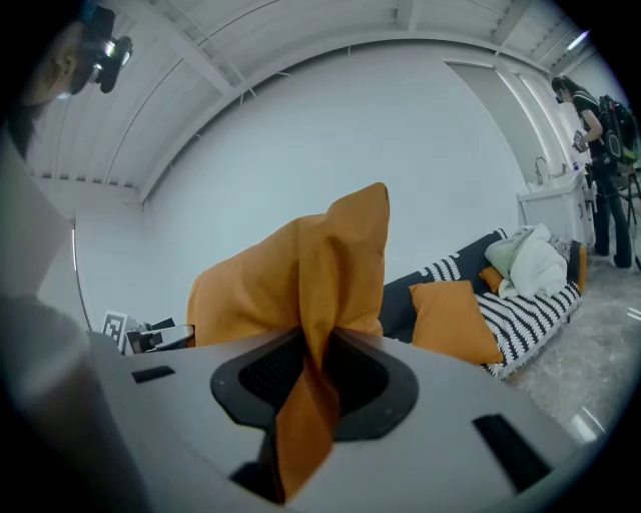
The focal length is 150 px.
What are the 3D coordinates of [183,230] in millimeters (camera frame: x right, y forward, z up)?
(-1503, 1324, 270)

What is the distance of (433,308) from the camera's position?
23.86 inches

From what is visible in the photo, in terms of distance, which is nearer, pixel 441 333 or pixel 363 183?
pixel 441 333

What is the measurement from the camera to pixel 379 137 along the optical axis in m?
0.852

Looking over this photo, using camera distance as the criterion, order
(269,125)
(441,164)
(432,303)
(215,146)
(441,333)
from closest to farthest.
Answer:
(441,333)
(432,303)
(441,164)
(269,125)
(215,146)

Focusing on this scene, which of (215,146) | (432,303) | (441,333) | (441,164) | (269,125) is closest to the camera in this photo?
(441,333)

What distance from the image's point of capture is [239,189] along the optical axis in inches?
43.86

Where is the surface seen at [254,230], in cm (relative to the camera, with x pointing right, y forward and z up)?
(-50.8, 111.5, 19.1)

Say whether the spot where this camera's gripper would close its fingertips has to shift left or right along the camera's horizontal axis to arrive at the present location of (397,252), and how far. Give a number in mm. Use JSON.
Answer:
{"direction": "right", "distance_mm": 506}

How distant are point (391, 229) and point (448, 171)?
0.608 metres

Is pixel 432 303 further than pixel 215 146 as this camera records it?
No

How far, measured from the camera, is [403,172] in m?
0.850

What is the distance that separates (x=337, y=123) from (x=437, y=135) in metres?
0.742

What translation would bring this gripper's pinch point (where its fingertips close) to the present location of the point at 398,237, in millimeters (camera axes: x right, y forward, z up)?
(509, 798, 165)

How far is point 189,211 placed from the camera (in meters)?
1.279

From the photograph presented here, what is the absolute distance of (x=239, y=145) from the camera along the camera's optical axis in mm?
1084

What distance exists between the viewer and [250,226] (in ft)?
3.677

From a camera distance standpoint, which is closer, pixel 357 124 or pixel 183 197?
pixel 357 124

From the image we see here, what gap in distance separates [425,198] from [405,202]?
14.6cm

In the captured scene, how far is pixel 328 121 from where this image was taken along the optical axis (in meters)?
0.908

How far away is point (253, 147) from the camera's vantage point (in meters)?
1.052

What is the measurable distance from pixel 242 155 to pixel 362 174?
3.325ft

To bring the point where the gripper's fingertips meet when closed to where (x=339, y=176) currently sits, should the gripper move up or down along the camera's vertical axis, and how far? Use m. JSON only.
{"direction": "up", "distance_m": 0.581}

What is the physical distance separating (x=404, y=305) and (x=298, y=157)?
1.221 meters

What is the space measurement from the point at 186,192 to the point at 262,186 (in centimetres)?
107.1

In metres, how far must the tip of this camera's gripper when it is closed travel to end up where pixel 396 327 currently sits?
0.933

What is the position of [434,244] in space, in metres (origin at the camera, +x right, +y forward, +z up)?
(0.751, 0.856, 0.069)
